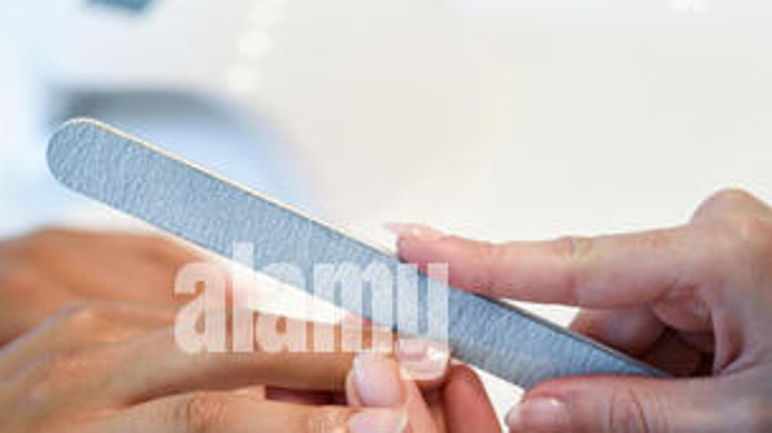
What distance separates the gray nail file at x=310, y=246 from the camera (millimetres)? 381 millimetres
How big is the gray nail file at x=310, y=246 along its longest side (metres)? 0.160 metres
